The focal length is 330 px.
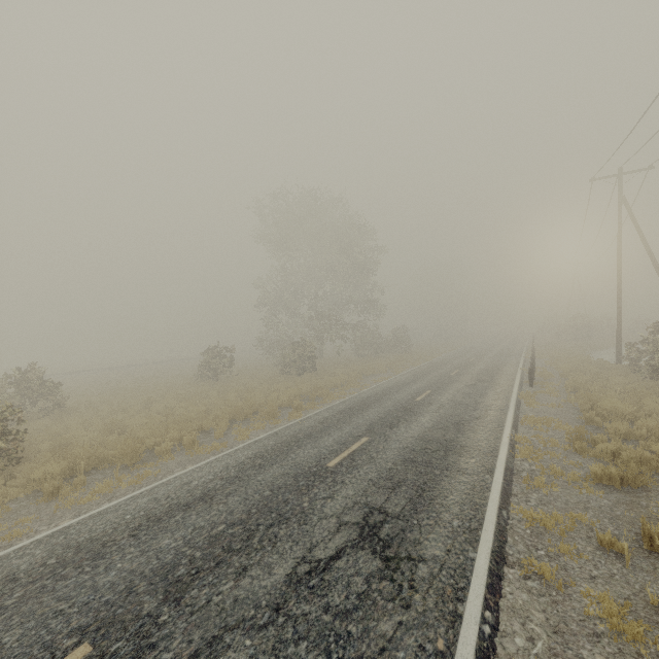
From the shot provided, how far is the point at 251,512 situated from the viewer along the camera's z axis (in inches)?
246

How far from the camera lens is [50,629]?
3.95 metres

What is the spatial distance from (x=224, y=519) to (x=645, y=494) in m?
8.12

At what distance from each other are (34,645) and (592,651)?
244 inches

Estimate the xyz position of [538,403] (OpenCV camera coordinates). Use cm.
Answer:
(851, 300, 1345)

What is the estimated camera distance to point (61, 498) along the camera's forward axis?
798 centimetres

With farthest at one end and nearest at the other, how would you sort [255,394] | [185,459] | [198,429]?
[255,394] > [198,429] > [185,459]

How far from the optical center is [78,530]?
20.3 ft

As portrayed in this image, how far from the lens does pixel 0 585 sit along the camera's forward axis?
4828 mm

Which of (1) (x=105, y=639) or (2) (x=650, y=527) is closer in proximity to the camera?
(1) (x=105, y=639)

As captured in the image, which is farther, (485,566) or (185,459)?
(185,459)

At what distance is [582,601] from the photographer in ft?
13.6

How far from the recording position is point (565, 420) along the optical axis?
1124 cm

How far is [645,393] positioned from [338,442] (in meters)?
11.4

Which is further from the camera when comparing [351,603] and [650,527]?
[650,527]

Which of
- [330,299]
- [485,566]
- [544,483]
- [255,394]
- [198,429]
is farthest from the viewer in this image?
[330,299]

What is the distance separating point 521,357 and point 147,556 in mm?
29725

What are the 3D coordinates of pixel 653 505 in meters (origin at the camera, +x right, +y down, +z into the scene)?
(5.99, 3.25, 6.10)

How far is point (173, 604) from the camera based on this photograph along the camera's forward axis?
4.18m

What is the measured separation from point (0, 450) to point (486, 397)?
17.8 metres

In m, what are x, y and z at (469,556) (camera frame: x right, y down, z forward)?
(2.05, 3.34, 4.85)

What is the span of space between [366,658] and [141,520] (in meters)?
4.92
